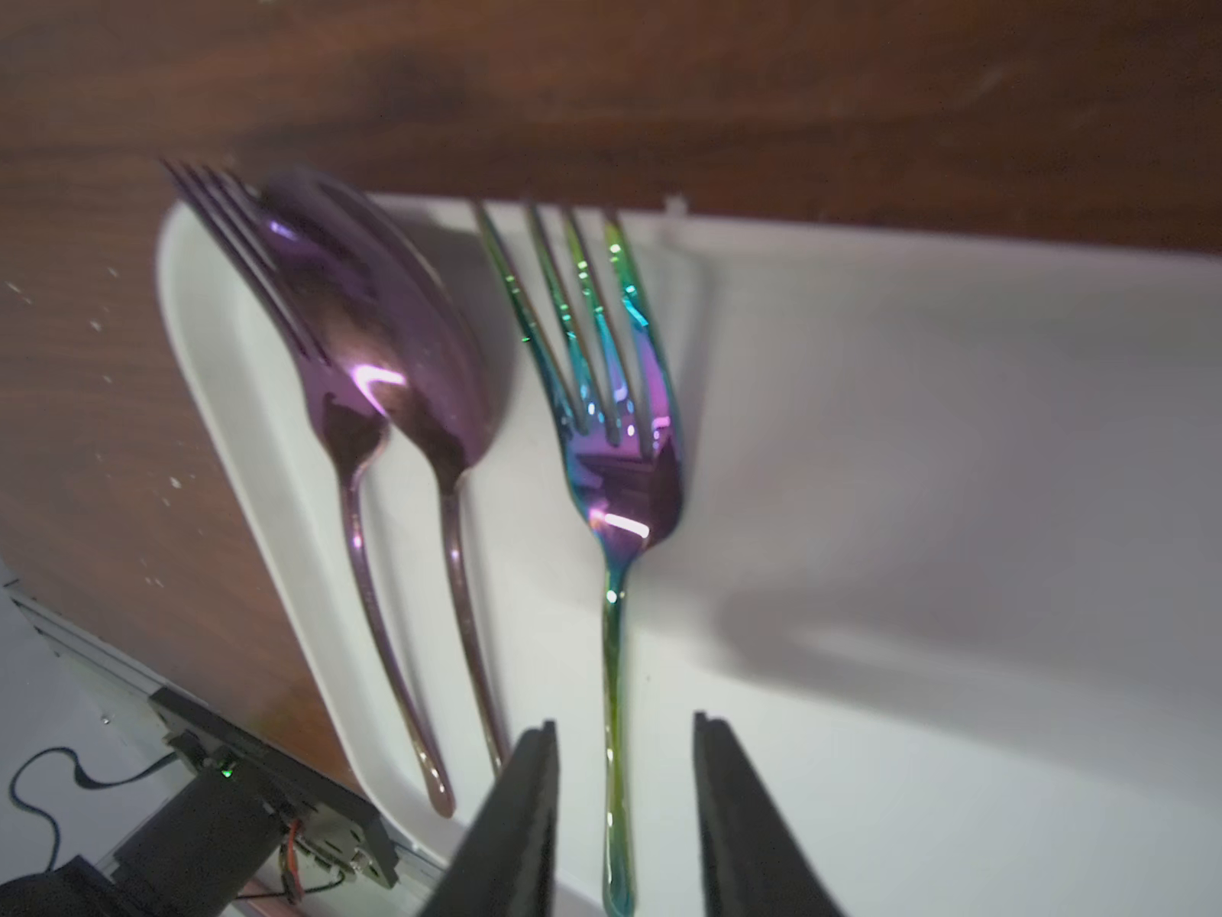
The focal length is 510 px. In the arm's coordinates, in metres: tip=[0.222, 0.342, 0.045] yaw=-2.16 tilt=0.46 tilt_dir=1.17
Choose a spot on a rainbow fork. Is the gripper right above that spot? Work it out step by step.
Rainbow fork: at (625, 461)
Spot straight below the gripper: (645, 663)
Offset right in the image ≈ -0.005 m
Offset up in the image ≈ 0.049 m
Image right, in the arm's axes = (cos(yaw), sin(yaw)) = (cos(-2.16), sin(-2.16)) = (-0.556, -0.831)
Image up, in the arm's axes = (-sin(yaw), cos(yaw)) = (0.831, -0.556)
Move = offset right · image right + offset up · image up = -0.005 · (-0.556, -0.831) + 0.049 · (0.831, -0.556) = (0.043, -0.023) m
New position = tip + move = (0.222, 0.342) + (0.043, -0.023) = (0.265, 0.319) m
Distance to move = √(0.043² + (-0.023)²) = 0.049 m
Lined up (within 0.02 m)? 0.049 ≥ 0.02, so no
